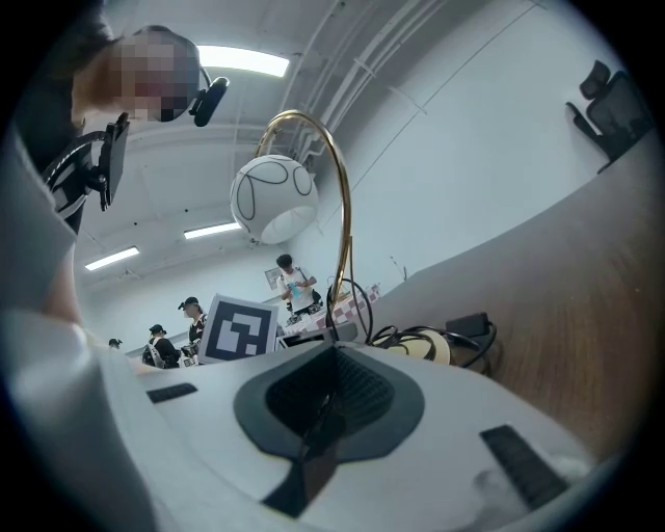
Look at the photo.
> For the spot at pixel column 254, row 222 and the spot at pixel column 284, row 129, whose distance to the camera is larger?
The spot at pixel column 284, row 129
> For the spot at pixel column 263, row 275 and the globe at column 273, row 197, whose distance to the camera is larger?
The spot at pixel column 263, row 275
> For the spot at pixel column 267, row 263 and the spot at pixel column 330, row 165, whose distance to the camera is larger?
The spot at pixel column 267, row 263
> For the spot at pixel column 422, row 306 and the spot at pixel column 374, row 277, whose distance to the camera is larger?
The spot at pixel column 374, row 277
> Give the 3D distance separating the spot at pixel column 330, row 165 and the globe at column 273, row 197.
274 centimeters
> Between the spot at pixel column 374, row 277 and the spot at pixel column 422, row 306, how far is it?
217 centimeters
